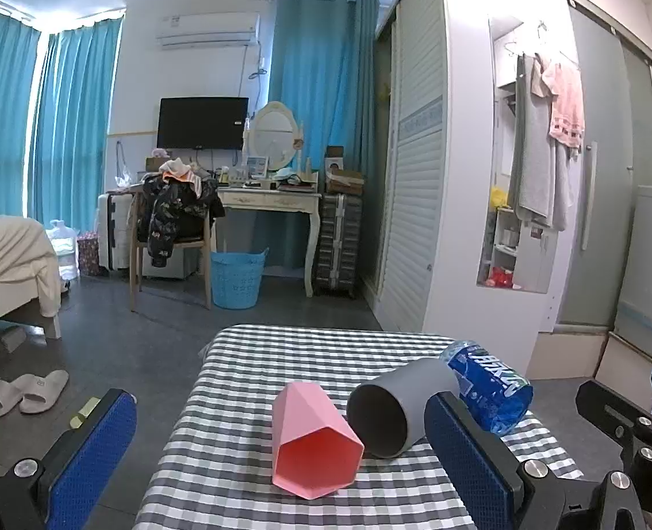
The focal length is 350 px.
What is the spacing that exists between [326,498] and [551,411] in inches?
58.51

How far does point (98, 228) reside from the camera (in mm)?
2362

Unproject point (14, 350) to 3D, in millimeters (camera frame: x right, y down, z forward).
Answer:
(-1410, 365, 1111)

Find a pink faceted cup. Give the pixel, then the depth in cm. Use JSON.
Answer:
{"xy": [313, 442], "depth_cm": 23.4}

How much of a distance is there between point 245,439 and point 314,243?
2157 mm

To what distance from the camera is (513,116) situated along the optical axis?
1.239m

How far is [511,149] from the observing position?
1.264 meters

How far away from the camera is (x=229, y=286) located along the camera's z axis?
201.1 centimetres

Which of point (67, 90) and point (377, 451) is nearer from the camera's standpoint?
point (377, 451)

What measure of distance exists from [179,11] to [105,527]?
3532 millimetres

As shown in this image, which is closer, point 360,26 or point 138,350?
point 138,350

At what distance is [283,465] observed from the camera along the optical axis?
0.735 feet

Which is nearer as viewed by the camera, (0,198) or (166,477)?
(166,477)

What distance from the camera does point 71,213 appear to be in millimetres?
2746

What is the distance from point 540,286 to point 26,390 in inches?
82.41

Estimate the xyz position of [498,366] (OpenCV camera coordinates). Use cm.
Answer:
(18.7, 10.3, 33.6)

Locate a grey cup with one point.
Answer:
[399, 408]

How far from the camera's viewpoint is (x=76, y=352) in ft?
4.076

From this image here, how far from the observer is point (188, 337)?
5.234ft

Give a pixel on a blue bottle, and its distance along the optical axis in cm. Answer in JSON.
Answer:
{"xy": [491, 385], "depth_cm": 31.3}
